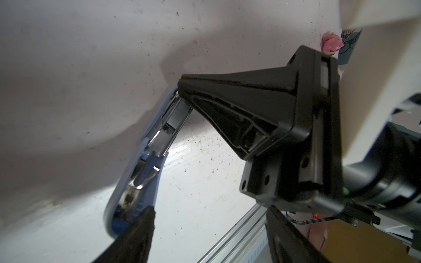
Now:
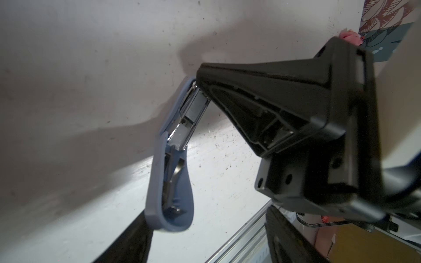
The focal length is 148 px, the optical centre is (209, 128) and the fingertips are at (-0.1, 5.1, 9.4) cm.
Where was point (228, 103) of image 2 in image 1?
[210, 111]
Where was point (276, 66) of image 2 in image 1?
[250, 75]
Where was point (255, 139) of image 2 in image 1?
[237, 143]
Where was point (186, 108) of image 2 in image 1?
[168, 116]
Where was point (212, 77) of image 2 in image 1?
[191, 88]
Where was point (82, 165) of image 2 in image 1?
[61, 176]
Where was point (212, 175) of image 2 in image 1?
[198, 179]
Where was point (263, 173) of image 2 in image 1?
[246, 175]
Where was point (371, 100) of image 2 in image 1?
[335, 103]
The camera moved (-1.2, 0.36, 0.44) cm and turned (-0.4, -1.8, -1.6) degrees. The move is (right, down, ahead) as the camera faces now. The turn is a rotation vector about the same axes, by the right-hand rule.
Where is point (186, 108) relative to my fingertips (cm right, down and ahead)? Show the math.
Match in image 1: (168, 116)
Lens distortion: small
Corrected for the turn = (168, 116) rotated by (0.4, 1.8, 1.6) degrees = (173, 114)
Shift in x = 173 - 186 = -13 px
Pixels from centre = 173 - 209 = -36 px
Depth = (focal length * move right - pixels from centre * move ahead) / shift = (148 * (-1.2) - (-36) * 0.44) / (-13) = (-177.6 - (-15.84)) / (-13) = -161.76 / (-13) = 12.4 cm
Right of the camera ~ -1.9 cm
Down from the camera ~ -1.5 cm
From the fingertips = (right, down, depth) - fingertips = (-1.9, -1.5, 12.4) - (-0.1, 5.1, 9.4) = (-1.8, -6.6, 3.0) cm
Would closing now pinch that exact spot? no
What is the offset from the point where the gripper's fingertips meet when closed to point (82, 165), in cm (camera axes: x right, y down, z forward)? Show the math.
Match in image 1: (61, 176)
Lens distortion: small
Corrected for the turn = (61, 176) rotated by (0.4, 1.8, 1.6) degrees = (69, 169)
Shift in x = 69 - 82 = -13 px
Pixels from centre = 69 - 209 = -140 px
Depth = (focal length * move right - pixels from centre * move ahead) / shift = (148 * (-1.2) - (-140) * 0.44) / (-13) = (-177.6 - (-61.6)) / (-13) = -116 / (-13) = 8.9 cm
Right of the camera = (x - centre x) * depth / focal length = (82 - 209) * 8.9 / 148 = -7.6 cm
Down from the camera = (y - centre y) * depth / focal length = (165 - 128) * 8.9 / 148 = 2.2 cm
From the fingertips = (right, down, depth) - fingertips = (-7.6, 2.2, 8.9) - (-0.1, 5.1, 9.4) = (-7.5, -2.9, -0.5) cm
Would closing now pinch that exact spot? no
